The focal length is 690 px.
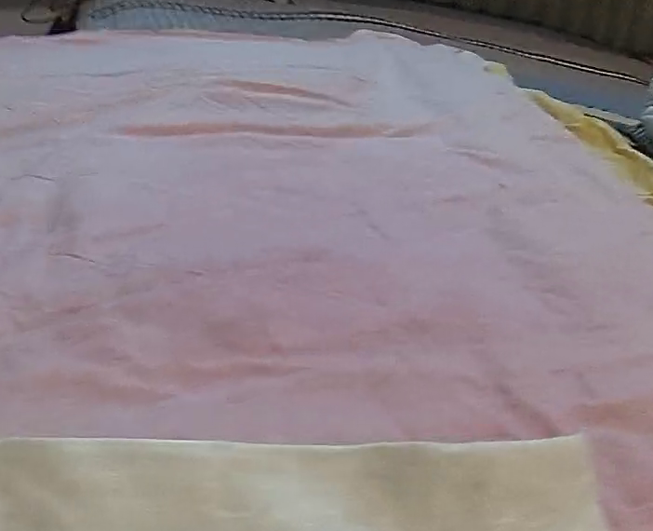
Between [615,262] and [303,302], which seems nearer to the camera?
[303,302]

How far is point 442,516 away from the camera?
0.192 metres

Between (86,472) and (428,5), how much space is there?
142.6 cm

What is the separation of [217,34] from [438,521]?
1.932ft

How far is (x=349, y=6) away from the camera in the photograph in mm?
1343

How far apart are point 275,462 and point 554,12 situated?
5.076ft

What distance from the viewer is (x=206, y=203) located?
34.3 centimetres

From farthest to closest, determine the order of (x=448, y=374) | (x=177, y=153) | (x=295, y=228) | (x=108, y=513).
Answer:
1. (x=177, y=153)
2. (x=295, y=228)
3. (x=448, y=374)
4. (x=108, y=513)

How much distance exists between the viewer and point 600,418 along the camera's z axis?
25.2 centimetres

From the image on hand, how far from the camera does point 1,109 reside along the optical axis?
44.3cm

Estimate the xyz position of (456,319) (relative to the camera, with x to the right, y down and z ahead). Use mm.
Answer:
(55, 21, 292)

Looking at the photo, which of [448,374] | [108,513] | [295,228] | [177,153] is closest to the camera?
[108,513]

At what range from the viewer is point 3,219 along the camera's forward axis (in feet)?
0.993

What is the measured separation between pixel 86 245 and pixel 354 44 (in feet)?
1.600

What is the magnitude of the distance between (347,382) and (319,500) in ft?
0.201

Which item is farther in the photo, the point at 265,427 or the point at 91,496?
the point at 265,427

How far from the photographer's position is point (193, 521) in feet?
0.572

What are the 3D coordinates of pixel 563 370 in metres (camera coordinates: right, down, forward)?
(0.099, 0.039, 0.275)

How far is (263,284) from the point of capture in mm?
291

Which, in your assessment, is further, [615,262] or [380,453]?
[615,262]

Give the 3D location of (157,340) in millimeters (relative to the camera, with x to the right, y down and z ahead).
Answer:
(-61, 27, 246)

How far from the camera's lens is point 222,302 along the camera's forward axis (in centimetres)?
27.4

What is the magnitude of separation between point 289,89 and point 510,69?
0.607m
